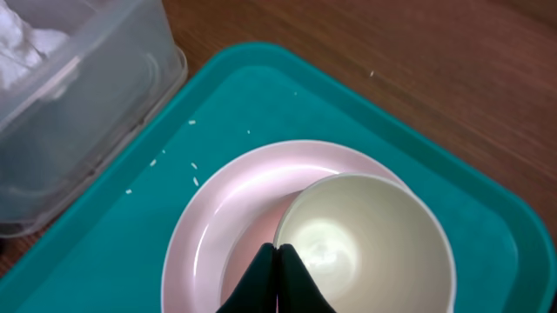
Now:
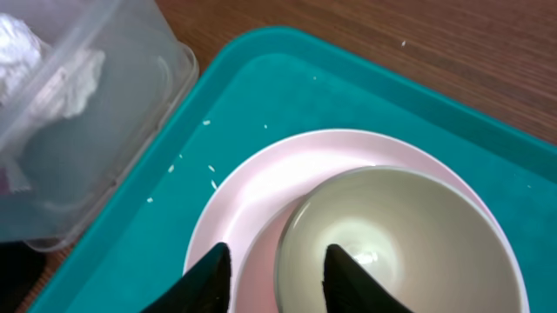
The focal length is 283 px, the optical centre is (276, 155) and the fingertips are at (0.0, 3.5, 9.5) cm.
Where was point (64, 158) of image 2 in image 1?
[47, 142]
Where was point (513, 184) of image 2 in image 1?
[448, 198]
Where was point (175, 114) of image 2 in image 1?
[162, 111]
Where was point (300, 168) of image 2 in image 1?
[278, 173]
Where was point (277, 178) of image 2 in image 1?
[256, 181]
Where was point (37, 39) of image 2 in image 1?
[17, 17]
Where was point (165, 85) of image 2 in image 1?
[153, 82]
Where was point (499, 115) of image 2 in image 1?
[440, 142]
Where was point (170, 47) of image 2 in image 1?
[164, 48]
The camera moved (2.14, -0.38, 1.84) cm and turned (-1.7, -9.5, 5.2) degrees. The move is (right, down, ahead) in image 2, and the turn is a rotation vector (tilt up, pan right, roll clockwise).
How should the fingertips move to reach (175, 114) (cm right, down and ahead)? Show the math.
Same point in image 1: (162, 111)
Lens distortion: small
Corrected for the turn = (162, 111) rotated by (1.7, 9.5, -5.2) degrees = (209, 113)
Parallax in x = 209 - 175 = 34 px
Pixels from centre = 209 - 276 = -67 px
Depth = (focal length × move right - pixels from centre × move ahead) / parallax = (283 × 2.14 - (-67) × 1.84) / 34 = (605.62 - (-123.28)) / 34 = 728.9 / 34 = 21.4 cm
Right of the camera = (x - centre x) × depth / focal length = (175 - 276) × 21.4 / 283 = -7.6 cm
Down from the camera = (y - centre y) × depth / focal length = (114 - 155) × 21.4 / 283 = -3.1 cm
From the fingertips = (right, down, depth) - fingertips = (-7.6, -3.1, 21.4) - (0.0, 3.5, 9.5) = (-7.6, -6.6, 11.9) cm
Between the fingers? no
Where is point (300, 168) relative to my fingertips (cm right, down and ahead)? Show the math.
Same point in image 1: (278, 173)
Lens distortion: small
Corrected for the turn = (278, 173) rotated by (1.7, 9.5, -5.2) degrees = (327, 162)
Parallax in x = 327 - 300 = 27 px
Pixels from centre = 327 - 276 = 51 px
Depth = (focal length × move right - pixels from centre × move ahead) / parallax = (283 × 2.14 - 51 × 1.84) / 27 = (605.62 - 93.84) / 27 = 511.78 / 27 = 19.0 cm
Right of the camera = (x - centre x) × depth / focal length = (300 - 276) × 19.0 / 283 = 1.6 cm
Down from the camera = (y - centre y) × depth / focal length = (168 - 155) × 19.0 / 283 = 0.9 cm
From the fingertips = (right, down, depth) - fingertips = (1.6, 0.9, 19.0) - (0.0, 3.5, 9.5) = (1.6, -2.6, 9.5) cm
Between the fingers? no
